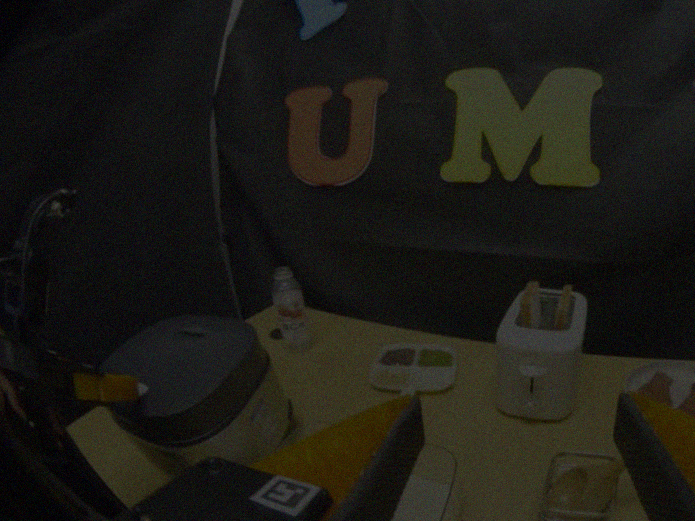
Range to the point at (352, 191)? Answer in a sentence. That's 95.8cm.
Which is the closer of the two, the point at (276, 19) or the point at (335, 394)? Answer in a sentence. The point at (335, 394) is closer.
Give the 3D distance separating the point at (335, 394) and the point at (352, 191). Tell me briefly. Somewhere around 55.4cm.
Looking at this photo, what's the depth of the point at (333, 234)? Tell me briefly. Approximately 100.9cm.
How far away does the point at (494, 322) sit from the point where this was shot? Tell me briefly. Maybe 82.7cm.
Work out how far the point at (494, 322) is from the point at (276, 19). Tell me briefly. Around 112.7cm.
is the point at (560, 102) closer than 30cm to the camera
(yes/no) no
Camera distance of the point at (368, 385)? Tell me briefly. Roughly 66.6cm.
